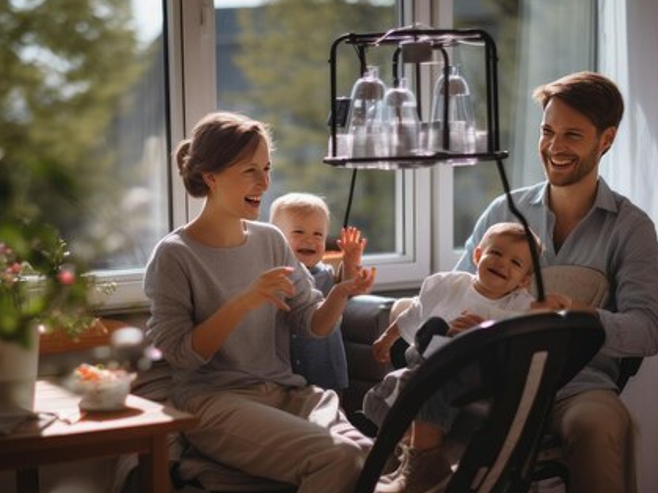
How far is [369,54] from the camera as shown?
3532 mm

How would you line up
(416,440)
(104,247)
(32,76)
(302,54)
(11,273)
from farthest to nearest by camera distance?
(302,54)
(32,76)
(416,440)
(11,273)
(104,247)

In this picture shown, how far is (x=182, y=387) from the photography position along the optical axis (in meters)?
2.49

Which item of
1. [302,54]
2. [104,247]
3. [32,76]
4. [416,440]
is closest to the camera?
[104,247]

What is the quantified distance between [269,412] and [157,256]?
45 cm

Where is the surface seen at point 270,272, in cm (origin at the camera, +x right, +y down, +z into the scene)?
(-13, 6, 231)

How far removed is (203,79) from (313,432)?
4.00 ft

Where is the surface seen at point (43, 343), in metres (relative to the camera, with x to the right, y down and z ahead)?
(-0.71, 0.24, 2.66)

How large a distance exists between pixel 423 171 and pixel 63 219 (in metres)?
1.20

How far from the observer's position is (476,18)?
143 inches

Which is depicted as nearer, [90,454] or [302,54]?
[90,454]

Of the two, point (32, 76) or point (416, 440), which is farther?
point (32, 76)

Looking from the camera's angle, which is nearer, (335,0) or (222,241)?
(222,241)

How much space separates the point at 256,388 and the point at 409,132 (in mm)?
725

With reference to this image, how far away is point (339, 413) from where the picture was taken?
8.36 ft

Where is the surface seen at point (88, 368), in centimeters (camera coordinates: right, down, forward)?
(-48, 24, 214)

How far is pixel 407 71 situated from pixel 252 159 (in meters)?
1.11

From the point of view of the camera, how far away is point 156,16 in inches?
120

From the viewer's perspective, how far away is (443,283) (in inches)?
105

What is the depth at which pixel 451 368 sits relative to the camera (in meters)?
1.94

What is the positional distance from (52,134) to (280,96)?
2.47 feet

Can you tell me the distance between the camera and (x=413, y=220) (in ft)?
11.7

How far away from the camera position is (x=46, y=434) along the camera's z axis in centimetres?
190
